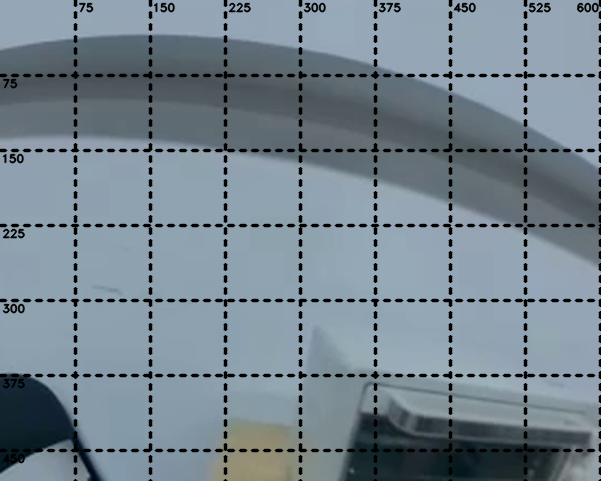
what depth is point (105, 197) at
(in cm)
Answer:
Roughly 72.0 cm.
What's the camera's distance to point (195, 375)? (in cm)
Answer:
Roughly 69.1 cm.
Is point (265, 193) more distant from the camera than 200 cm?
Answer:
No.
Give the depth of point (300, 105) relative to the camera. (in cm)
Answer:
Roughly 80.6 cm.
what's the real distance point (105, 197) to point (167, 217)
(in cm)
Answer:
Roughly 16.0 cm.
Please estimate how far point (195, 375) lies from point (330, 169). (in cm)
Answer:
Roughly 57.2 cm.
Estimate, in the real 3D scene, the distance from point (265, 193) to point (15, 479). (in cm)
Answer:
Roughly 110.5 cm.
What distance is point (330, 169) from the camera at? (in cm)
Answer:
Roughly 79.4 cm.
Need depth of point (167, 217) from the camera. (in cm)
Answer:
Roughly 73.1 cm.
